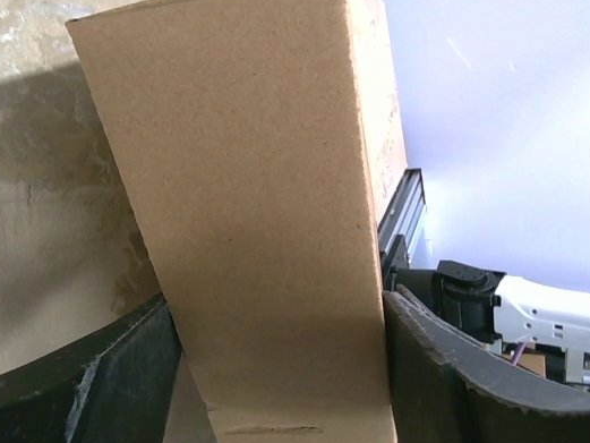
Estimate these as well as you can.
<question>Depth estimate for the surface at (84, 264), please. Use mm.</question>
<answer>Approximately 196 mm.</answer>
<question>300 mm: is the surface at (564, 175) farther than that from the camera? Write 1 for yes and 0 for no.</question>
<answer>1</answer>
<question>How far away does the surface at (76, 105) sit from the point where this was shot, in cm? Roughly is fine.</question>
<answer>It's 19 cm away.</answer>
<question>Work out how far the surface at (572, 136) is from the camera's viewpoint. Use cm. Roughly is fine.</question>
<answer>Around 68 cm.</answer>
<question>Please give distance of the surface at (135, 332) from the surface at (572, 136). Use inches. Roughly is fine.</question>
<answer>I get 30 in.</answer>
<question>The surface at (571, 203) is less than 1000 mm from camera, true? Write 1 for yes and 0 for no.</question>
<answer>1</answer>
